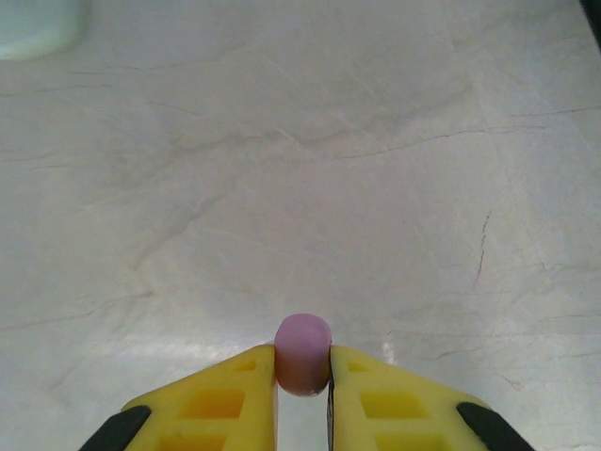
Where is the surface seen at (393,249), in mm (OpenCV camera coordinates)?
(51, 14, 205)

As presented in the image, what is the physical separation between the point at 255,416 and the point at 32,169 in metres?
0.19

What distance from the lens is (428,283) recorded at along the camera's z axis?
210mm

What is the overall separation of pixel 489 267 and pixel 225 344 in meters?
0.16

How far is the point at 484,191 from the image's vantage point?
201mm

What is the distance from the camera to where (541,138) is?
19.6cm

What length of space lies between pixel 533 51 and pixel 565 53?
17mm

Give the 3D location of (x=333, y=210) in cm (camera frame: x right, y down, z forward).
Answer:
(1.8, -0.8, 19.9)

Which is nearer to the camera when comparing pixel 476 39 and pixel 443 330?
pixel 476 39

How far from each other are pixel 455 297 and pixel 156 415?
19.0 centimetres

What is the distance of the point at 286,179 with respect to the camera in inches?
7.65

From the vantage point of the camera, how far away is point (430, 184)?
0.20m

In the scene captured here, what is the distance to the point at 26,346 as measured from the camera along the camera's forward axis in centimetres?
20.6

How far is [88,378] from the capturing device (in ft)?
0.70

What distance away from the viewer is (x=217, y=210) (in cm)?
19.6

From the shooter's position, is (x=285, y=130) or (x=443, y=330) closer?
(x=285, y=130)

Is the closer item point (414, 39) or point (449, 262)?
point (414, 39)

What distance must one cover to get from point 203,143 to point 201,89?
26 millimetres

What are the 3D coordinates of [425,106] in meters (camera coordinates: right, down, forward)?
(0.064, -0.061, 0.190)

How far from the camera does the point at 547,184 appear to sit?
202mm

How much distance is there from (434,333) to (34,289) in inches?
8.97
